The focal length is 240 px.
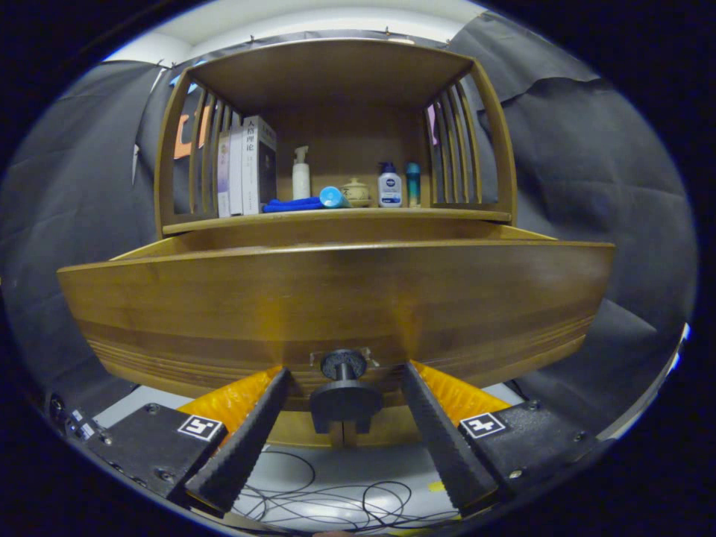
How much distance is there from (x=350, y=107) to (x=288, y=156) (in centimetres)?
25.6

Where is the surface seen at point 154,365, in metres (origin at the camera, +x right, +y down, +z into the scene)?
(-0.176, 0.097, 0.132)

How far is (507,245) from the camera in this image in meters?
0.123

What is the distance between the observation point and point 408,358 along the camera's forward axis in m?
0.144

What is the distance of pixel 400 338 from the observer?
0.137 meters

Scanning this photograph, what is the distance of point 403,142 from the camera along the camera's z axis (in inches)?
22.80

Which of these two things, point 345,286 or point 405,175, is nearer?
point 345,286

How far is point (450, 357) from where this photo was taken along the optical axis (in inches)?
5.83

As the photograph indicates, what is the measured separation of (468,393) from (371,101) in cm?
74.5

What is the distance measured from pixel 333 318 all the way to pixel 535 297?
0.147 m

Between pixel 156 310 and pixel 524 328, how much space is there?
0.270m

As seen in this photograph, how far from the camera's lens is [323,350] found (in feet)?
0.442

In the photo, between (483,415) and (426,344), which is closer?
(483,415)

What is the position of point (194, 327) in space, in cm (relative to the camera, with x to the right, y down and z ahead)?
(-10.4, 4.3, 12.3)

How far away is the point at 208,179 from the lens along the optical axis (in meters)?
0.400

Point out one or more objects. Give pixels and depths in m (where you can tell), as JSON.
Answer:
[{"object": "dark round knob", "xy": [344, 395], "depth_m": 0.103}, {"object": "countertop stand books", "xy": [247, 168], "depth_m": 0.411}, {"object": "wooden drawer", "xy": [338, 298], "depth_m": 0.124}, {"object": "white spray bottle", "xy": [301, 175], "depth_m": 0.538}, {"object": "blue cylinder", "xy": [332, 197]}, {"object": "blue cloth", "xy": [294, 203]}]

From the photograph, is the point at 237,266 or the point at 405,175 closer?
the point at 237,266

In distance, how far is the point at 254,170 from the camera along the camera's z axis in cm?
41.5
